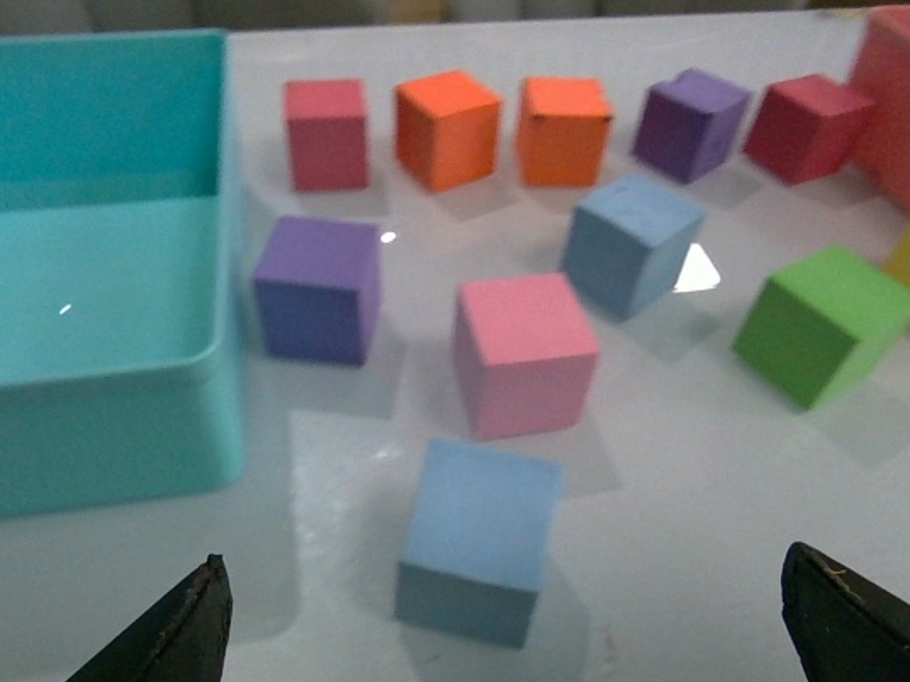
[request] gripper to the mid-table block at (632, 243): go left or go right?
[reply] right
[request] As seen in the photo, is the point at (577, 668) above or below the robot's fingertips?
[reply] below
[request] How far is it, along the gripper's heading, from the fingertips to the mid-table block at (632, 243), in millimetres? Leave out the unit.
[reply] 313
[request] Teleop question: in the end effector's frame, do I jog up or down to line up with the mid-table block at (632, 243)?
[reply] down
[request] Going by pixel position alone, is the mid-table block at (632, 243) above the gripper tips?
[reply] yes
